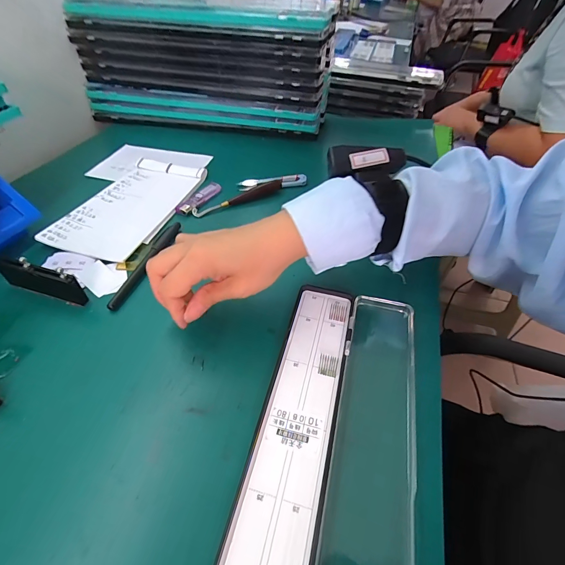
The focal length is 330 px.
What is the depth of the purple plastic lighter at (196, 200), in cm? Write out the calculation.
Opposite edges: (178, 213), (219, 184)
True span ≈ 7.0 cm
Span in the image = √((219 − 178)² + (213 − 184)²) = 50 px
Depth = focal length × true span / span in the image = 330 × 7.0 / 50 = 46.2 cm
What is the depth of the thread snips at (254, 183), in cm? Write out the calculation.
Opposite edges: (237, 186), (307, 179)
True span ≈ 10.3 cm
Span in the image = √((307 − 237)² + (186 − 179)²) = 70 px
Depth = focal length × true span / span in the image = 330 × 10.3 / 70 = 48.6 cm
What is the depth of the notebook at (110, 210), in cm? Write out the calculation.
Opposite edges: (35, 238), (206, 169)
True span ≈ 24.8 cm
Span in the image = √((206 − 35)² + (238 − 169)²) = 184 px
Depth = focal length × true span / span in the image = 330 × 24.8 / 184 = 44.5 cm
